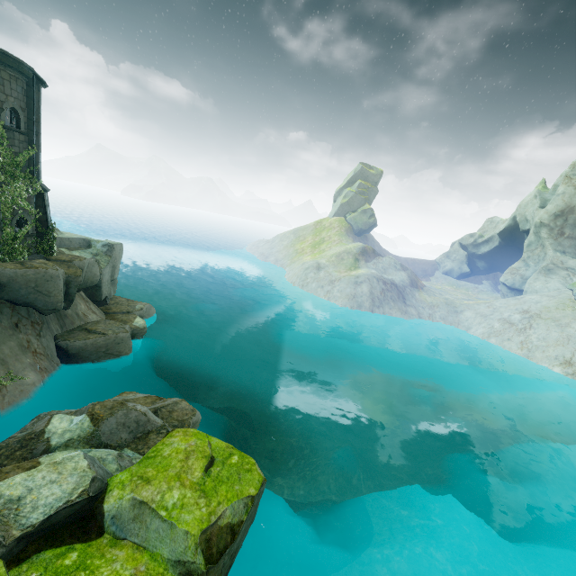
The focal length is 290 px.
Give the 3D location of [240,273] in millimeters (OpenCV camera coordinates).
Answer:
(-9803, -3081, 59750)

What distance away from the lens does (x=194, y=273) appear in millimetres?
61562

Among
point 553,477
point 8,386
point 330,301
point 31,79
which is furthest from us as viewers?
point 330,301

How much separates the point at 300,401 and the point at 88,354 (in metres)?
19.6

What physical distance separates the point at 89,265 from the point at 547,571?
27.1 metres

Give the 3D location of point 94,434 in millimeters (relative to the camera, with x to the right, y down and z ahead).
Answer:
(-6529, 4923, 9695)

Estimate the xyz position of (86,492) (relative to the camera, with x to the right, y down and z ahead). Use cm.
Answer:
(-486, 495, 696)

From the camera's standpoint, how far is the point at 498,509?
16234 millimetres

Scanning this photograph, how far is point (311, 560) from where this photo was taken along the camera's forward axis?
402 inches

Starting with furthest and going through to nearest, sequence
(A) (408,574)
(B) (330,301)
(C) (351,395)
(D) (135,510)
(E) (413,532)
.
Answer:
(B) (330,301) > (C) (351,395) > (E) (413,532) > (A) (408,574) > (D) (135,510)

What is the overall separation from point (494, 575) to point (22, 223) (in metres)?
27.2

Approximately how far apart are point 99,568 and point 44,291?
13360mm

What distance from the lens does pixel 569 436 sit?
26312 millimetres

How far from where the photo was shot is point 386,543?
11.5 metres

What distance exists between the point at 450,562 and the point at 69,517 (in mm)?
12235

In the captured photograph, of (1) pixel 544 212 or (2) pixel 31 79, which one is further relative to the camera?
(1) pixel 544 212

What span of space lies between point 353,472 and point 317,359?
14337 mm

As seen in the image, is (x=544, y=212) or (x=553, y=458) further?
(x=544, y=212)

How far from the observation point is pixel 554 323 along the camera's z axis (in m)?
34.8

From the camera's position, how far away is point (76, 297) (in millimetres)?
18406

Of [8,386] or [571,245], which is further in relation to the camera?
[571,245]

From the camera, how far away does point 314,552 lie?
1052 cm

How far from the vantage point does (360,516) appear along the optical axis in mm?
13383
